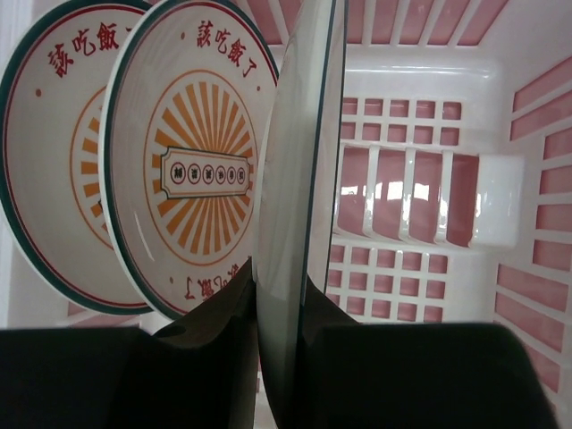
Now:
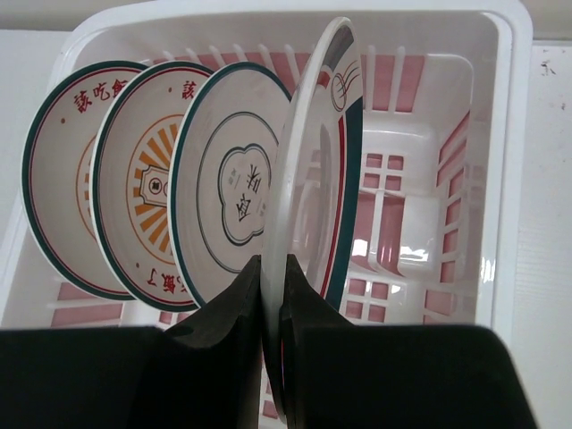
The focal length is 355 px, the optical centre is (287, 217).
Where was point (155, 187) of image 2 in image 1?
[178, 174]
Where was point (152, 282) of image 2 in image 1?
[190, 296]
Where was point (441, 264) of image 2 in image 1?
[533, 241]
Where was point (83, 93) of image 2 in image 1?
[60, 48]
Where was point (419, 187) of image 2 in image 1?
[483, 140]
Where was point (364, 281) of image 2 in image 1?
[419, 254]
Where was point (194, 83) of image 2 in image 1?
[211, 23]
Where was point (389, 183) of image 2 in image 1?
[444, 137]
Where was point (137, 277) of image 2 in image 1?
[171, 294]
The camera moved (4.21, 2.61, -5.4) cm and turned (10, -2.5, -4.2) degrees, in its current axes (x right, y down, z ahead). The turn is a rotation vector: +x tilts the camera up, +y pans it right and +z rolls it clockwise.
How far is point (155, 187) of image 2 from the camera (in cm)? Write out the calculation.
In image 1: (178, 174)
Lens distortion: small
Without the rotation = (178, 174) rotated by (-10, 2.5, 4.2) degrees = (197, 229)
Disparity in x = 197 - 155 = 42 px
Pixels from centre = 197 - 287 = -90 px
Depth = (focal length * move right - pixels from centre * move ahead) / disparity = (355 * 4.21 - (-90) * (-5.4)) / 42 = (1494.55 - 486) / 42 = 1008.55 / 42 = 24.0 cm
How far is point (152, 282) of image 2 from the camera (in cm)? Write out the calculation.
In image 1: (190, 296)
Lens distortion: small
Without the rotation = (190, 296) rotated by (-10, 2.5, 4.2) degrees = (194, 356)
Disparity in y = 356 - 282 = 74 px
Pixels from centre = 356 - 217 = 139 px
Depth = (focal length * move down - pixels from centre * move ahead) / disparity = (355 * 2.61 - 139 * (-5.4)) / 74 = (926.55 - (-750.6)) / 74 = 1677.15 / 74 = 22.7 cm
